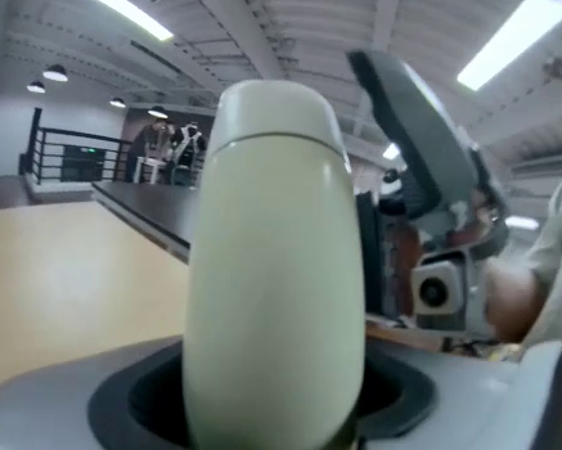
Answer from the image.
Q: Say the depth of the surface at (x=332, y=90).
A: around 3.189 meters
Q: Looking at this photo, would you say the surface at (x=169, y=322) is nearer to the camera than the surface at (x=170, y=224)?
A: yes
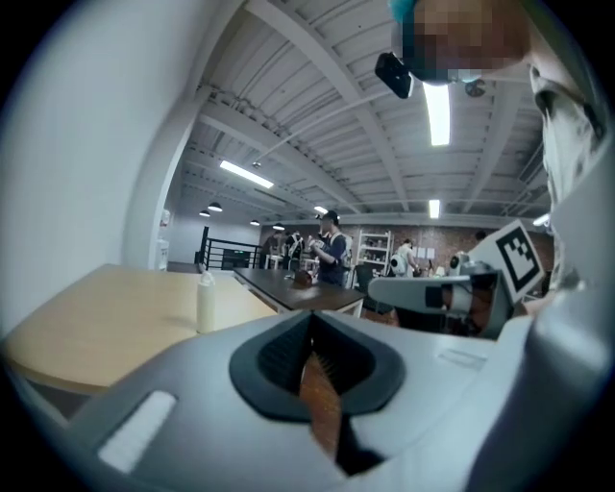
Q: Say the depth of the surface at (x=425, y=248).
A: around 3.744 meters
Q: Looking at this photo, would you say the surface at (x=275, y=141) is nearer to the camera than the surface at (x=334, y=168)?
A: yes
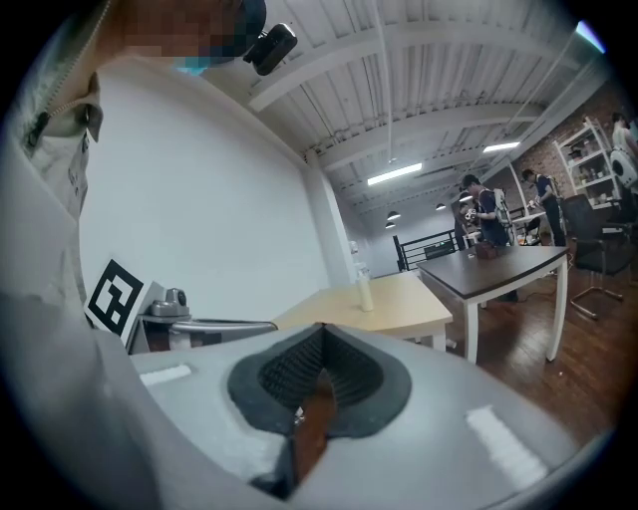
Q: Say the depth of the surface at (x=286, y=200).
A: around 1.599 meters
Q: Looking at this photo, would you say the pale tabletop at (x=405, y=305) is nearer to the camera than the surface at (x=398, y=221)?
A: yes
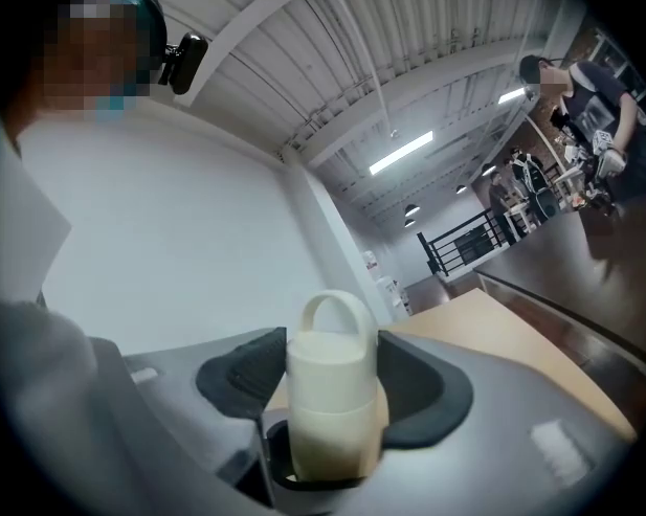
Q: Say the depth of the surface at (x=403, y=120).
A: around 1.988 meters
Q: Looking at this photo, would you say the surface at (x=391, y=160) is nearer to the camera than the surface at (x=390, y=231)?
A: yes
